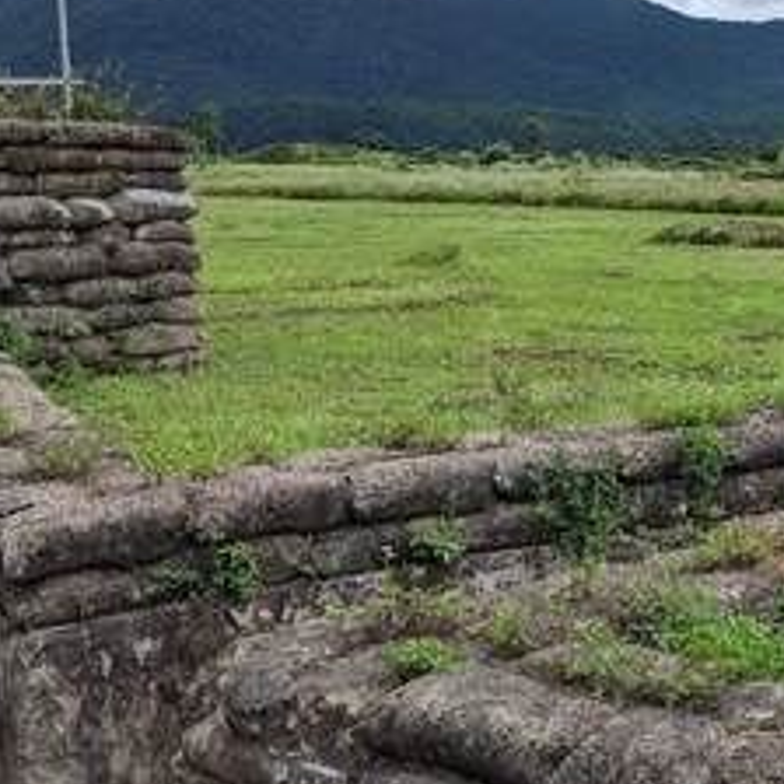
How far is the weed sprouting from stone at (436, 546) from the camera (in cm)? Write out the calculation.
Endpoints: (407, 544), (465, 544)
Actual size: about 22.3 cm
Apparent size = 465 - 407 = 58 px
Focal length: about 1590 px
Distance = focal length * actual size / apparent size = 1590 * 22.3 / 58 = 611.3 cm
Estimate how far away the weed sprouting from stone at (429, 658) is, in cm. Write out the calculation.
Endpoints: (387, 662), (460, 649)
Actual size: about 20.8 cm
Apparent size = sqrt((460 - 387)^2 + (662 - 649)^2) = 74 px
Distance = focal length * actual size / apparent size = 1590 * 20.8 / 74 = 446.9 cm
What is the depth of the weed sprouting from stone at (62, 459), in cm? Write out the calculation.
Endpoints: (35, 468), (102, 453)
Actual size: about 25.7 cm
Apparent size = sqrt((102 - 35)^2 + (468 - 453)^2) = 69 px
Distance = focal length * actual size / apparent size = 1590 * 25.7 / 69 = 592.2 cm
